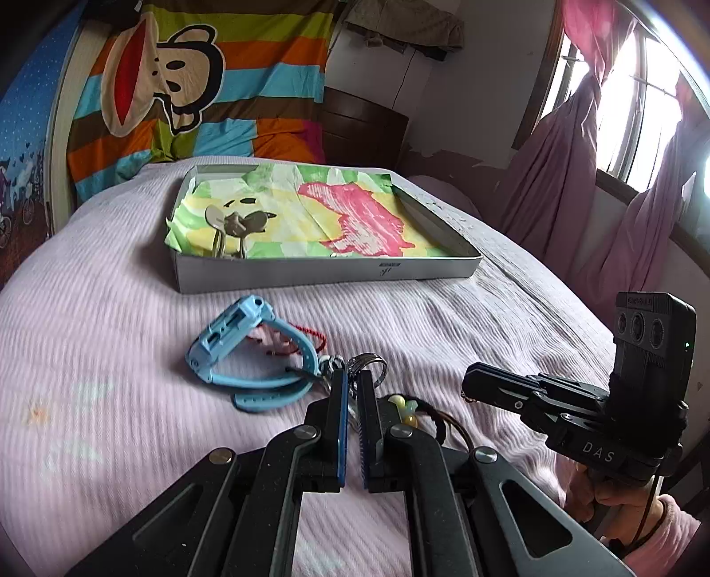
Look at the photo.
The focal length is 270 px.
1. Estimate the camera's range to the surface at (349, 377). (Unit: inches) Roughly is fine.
5
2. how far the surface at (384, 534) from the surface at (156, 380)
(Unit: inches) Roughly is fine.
5
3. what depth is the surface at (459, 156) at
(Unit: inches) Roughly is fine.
50
